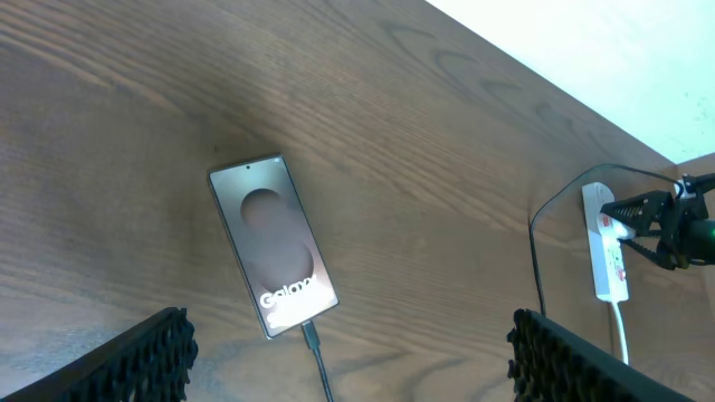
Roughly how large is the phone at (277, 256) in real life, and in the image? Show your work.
Actual size ≈ 16.0 cm
Endpoints: (242, 163), (303, 322)
Apparent size = √((303 - 242)² + (322 - 163)²) = 170 px
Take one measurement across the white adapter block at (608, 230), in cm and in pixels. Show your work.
Actual size ≈ 20.3 cm
Endpoints: (602, 185), (618, 301)
Apparent size = √((618 - 602)² + (301 - 185)²) = 117 px
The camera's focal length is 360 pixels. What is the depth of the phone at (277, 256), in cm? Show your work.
Depth = focal length · actual size / apparent size = 360 · 16.0 / 170 = 33.9 cm
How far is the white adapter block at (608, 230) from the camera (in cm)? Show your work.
Depth = focal length · actual size / apparent size = 360 · 20.3 / 117 = 62.5 cm
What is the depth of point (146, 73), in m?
0.337
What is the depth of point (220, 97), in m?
0.366
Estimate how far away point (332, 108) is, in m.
0.432
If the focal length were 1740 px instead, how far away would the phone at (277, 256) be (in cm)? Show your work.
Depth = focal length · actual size / apparent size = 1740 · 16.0 / 170 = 163.8 cm
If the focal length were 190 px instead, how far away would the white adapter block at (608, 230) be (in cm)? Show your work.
Depth = focal length · actual size / apparent size = 190 · 20.3 / 117 = 33.0 cm
